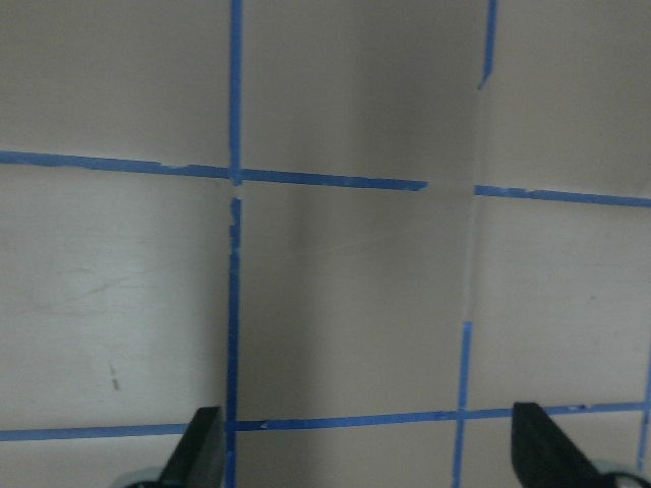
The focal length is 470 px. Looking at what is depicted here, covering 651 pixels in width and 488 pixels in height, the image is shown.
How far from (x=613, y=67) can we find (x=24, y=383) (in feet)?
2.137

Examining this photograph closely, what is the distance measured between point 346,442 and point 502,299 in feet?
0.728

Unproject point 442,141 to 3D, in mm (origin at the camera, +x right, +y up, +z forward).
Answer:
(113, 103, 465)

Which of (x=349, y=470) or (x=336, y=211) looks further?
(x=349, y=470)

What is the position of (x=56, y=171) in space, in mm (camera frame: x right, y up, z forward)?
(-227, 62, 393)

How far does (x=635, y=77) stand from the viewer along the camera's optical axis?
1.659 feet

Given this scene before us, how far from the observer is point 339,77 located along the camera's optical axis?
0.435m

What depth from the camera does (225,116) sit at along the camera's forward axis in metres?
0.417

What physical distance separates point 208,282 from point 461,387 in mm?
288

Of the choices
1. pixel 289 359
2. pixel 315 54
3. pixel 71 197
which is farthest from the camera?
pixel 289 359

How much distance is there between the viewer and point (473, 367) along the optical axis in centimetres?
50.4

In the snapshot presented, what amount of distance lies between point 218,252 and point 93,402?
0.570 feet

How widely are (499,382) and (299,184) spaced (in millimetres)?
307

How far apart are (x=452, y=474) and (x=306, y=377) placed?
0.203m

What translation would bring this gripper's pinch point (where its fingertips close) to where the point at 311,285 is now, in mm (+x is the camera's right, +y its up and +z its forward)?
(-28, 20, 293)

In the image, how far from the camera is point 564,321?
1.717 feet

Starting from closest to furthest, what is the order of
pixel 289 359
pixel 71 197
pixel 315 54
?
pixel 71 197, pixel 315 54, pixel 289 359

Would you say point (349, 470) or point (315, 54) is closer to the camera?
point (315, 54)

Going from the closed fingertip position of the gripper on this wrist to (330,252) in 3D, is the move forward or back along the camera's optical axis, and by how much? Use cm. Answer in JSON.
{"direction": "forward", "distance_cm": 29.3}

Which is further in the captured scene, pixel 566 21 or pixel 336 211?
pixel 566 21

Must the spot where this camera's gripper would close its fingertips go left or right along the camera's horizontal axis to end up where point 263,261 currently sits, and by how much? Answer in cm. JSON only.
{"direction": "left", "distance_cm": 7.3}

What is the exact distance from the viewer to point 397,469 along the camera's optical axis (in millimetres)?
498

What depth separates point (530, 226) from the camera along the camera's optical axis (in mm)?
499

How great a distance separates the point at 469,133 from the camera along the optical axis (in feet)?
1.544

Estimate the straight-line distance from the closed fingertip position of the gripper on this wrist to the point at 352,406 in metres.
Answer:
0.335

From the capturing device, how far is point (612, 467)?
1.849 feet

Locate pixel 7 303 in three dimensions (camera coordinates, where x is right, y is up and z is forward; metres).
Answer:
(-0.271, -0.049, 0.397)
